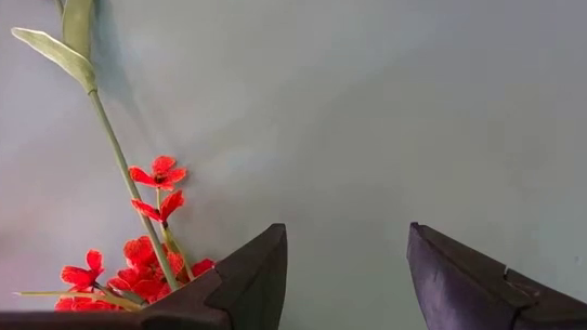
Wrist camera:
Hit the broad green leaf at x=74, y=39 from its left side, as seen in the image: would it move toward the picture's middle?
Answer: Yes.
On which side should I place a label so it sits over the broad green leaf, left or right?
Answer: Left.
